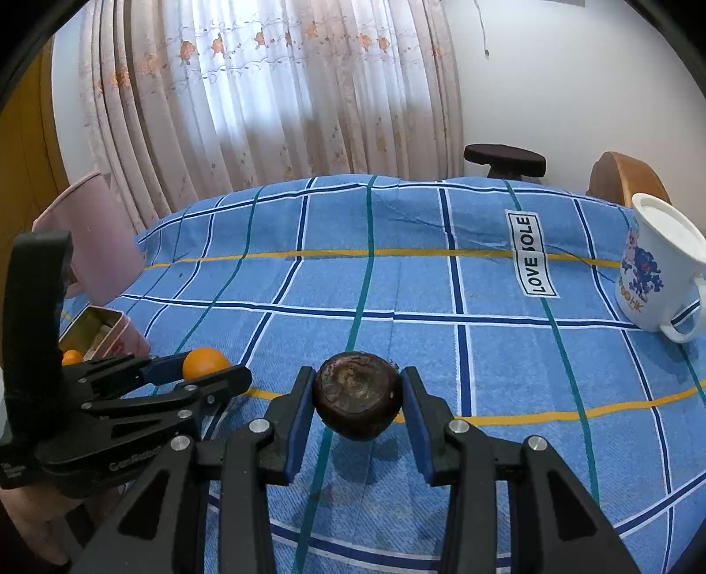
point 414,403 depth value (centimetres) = 8.9
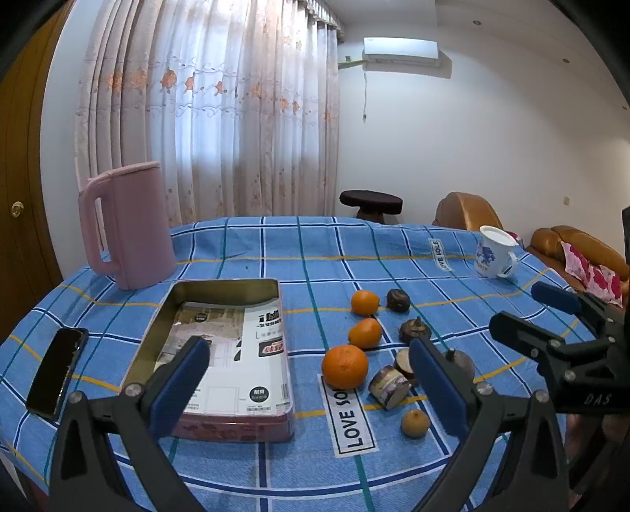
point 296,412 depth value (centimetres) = 19.4
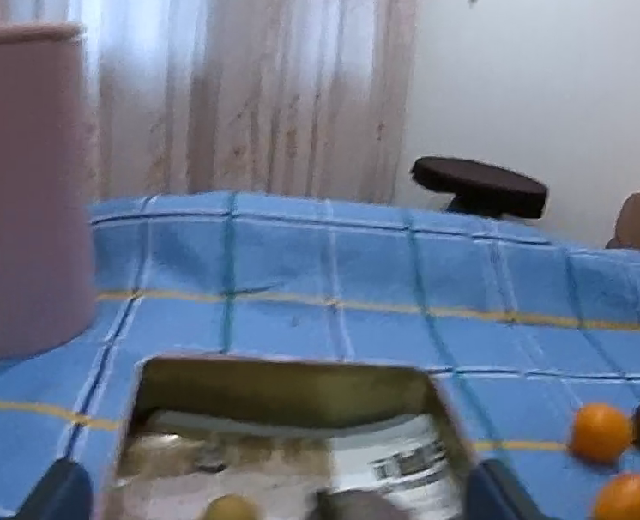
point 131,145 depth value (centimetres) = 118.7
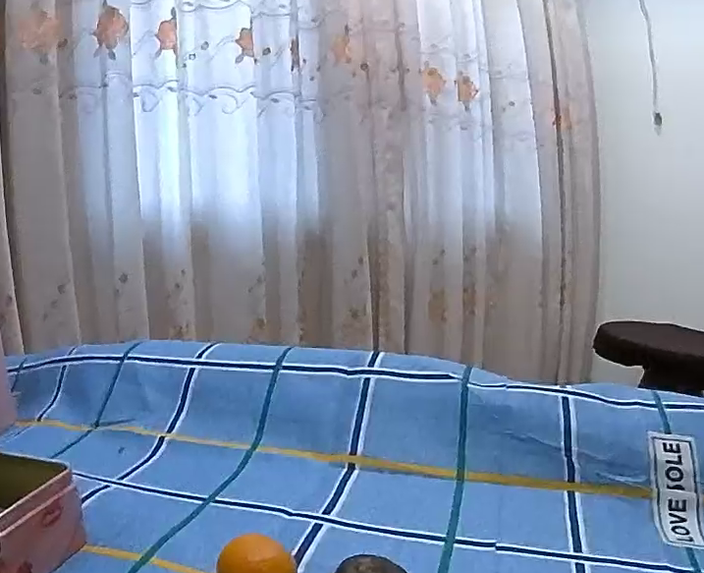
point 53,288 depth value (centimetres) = 108.2
